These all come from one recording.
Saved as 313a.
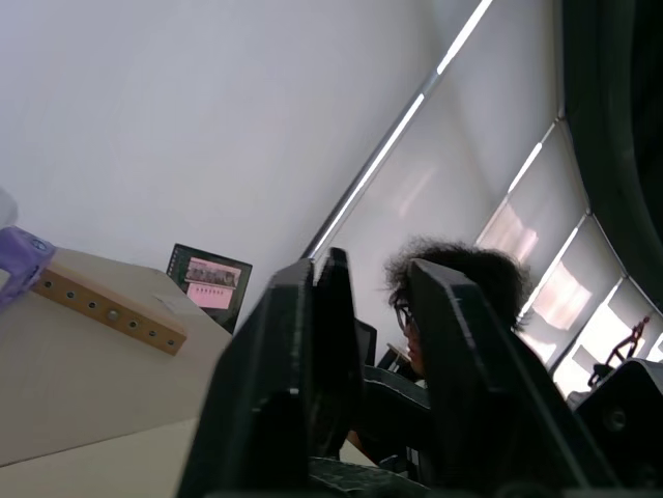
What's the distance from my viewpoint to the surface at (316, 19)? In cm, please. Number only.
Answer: 104.1
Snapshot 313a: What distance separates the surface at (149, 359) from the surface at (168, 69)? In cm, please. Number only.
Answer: 61.9
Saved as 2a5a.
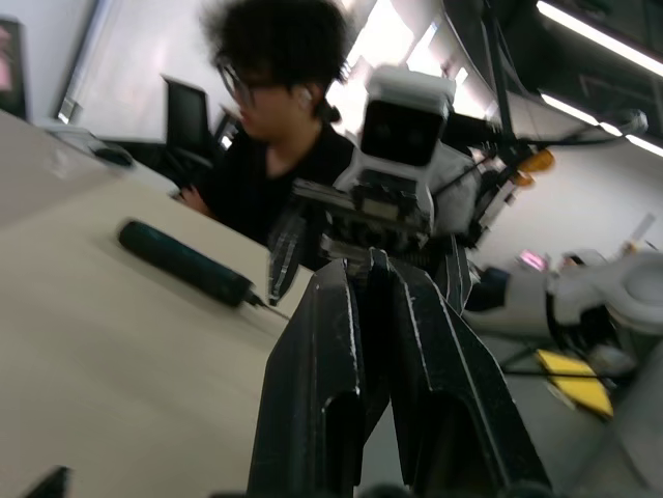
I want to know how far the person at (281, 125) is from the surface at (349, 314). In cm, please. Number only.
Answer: 82.2
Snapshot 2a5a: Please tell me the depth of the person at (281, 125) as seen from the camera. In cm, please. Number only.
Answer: 84.0
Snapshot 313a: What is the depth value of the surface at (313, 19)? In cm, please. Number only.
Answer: 103.6
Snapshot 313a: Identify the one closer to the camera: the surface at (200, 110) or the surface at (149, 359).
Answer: surface at (149, 359)
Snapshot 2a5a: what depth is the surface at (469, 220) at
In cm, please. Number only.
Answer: 23.6
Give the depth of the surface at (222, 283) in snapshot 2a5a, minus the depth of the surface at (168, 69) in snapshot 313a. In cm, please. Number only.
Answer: -34.7
